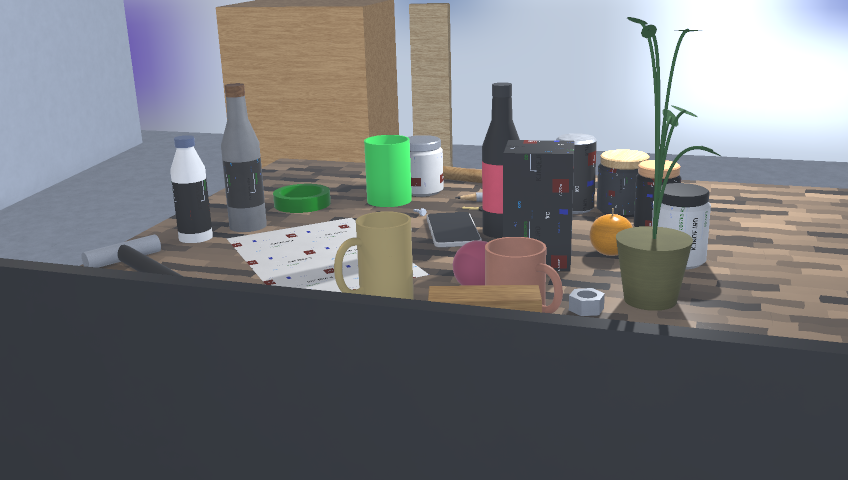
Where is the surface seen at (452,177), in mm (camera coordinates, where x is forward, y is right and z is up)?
(1673, 53, 117)

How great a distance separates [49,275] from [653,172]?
33.67 inches

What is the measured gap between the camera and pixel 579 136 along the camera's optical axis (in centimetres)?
146.4

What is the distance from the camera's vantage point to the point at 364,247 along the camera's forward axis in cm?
108.6

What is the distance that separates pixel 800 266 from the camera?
4.011 feet

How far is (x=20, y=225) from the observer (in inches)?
181.01

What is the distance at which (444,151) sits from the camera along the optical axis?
4427 millimetres

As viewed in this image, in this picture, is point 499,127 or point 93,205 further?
point 93,205

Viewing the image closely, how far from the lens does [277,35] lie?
166.23 inches

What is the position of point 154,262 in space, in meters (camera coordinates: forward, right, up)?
(1.235, -0.373, -0.031)

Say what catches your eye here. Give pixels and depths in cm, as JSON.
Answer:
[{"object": "box", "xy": [540, 196], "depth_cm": 119.9}]

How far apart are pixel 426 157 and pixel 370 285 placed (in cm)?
51.2

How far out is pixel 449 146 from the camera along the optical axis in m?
4.410

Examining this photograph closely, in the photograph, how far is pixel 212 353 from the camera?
2.750 feet

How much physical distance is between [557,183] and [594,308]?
0.192 metres

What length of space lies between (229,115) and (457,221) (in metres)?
0.393

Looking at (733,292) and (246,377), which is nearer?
(246,377)
